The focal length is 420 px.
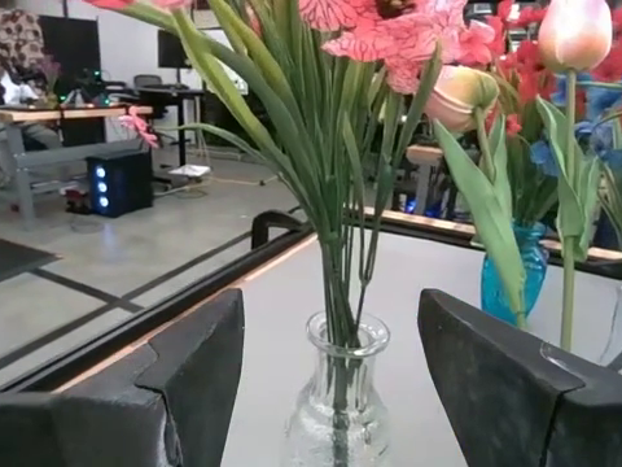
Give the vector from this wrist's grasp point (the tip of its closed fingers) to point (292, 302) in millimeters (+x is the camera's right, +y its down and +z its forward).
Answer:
(-31, 72, 445)

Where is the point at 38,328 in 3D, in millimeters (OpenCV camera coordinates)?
(-1250, 436, 1851)

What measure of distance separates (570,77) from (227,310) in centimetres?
24.6

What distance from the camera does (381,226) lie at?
84.0 cm

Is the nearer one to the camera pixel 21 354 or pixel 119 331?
pixel 119 331

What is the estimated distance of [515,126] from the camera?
0.394 metres

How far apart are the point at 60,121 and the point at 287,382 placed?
3.341 m

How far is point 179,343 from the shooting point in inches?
2.91

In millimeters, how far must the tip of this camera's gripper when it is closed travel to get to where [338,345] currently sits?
146

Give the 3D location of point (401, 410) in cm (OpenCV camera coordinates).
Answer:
(8.1, 16.0, 38.1)

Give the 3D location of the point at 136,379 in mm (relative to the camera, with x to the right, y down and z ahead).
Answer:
(-26, 22, 61)

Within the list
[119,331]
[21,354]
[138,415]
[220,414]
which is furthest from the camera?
[21,354]

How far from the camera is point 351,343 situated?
248 mm

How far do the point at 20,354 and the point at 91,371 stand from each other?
65.09 inches

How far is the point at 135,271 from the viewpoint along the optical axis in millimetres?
2478

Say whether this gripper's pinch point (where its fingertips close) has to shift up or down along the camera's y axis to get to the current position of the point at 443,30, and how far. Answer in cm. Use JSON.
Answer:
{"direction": "up", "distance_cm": 11.1}

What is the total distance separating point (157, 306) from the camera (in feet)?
1.615

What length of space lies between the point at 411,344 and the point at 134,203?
134.73 inches

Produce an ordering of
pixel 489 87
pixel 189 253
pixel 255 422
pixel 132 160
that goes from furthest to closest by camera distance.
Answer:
pixel 132 160, pixel 189 253, pixel 255 422, pixel 489 87

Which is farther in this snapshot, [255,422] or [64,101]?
[64,101]

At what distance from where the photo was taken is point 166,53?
3.738 metres

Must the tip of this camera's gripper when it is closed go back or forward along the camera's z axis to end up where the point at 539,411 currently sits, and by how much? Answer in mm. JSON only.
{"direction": "back", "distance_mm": 47}

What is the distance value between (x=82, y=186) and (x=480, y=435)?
12.586 ft

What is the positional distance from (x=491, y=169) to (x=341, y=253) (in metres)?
0.094

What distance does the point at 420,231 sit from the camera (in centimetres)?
83.1

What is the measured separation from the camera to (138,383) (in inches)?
2.34
